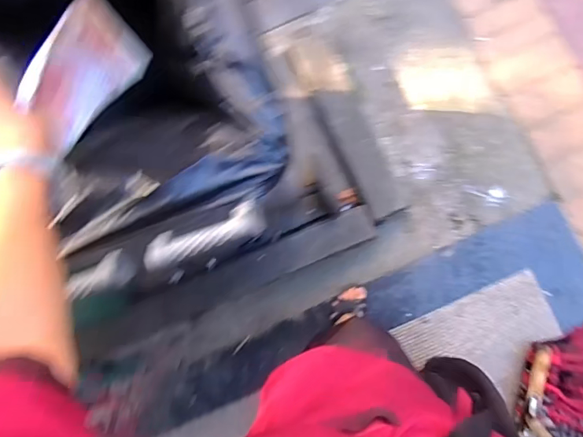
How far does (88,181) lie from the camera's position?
61.3cm

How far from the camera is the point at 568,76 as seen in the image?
119.3cm

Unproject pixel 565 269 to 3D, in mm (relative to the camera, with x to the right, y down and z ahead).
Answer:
(742, 137, 1181)

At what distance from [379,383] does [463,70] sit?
106.4cm

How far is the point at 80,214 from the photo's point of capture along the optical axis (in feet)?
2.010

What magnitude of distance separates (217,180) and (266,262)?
27.19 inches

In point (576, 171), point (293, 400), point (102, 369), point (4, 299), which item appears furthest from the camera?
point (102, 369)

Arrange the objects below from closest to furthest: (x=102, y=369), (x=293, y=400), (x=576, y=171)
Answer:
(x=293, y=400) → (x=576, y=171) → (x=102, y=369)

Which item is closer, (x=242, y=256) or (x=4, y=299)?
(x=4, y=299)

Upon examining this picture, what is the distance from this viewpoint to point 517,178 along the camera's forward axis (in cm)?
121.8

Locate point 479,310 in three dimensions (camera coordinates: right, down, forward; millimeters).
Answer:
(512, 250, 1216)

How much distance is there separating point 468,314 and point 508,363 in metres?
0.157

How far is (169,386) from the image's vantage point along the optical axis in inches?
51.76

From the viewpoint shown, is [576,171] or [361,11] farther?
[361,11]

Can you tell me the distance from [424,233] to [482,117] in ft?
1.201

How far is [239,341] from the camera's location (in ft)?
4.348

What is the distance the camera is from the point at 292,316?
51.70 inches

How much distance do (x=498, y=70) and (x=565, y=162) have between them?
0.321 m

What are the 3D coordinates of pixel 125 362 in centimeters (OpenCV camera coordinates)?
(-44.0, 38.5, 130.3)

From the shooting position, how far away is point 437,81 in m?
1.287

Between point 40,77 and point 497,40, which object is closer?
point 40,77

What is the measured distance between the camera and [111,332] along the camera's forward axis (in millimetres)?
1269

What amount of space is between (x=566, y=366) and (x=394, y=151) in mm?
729
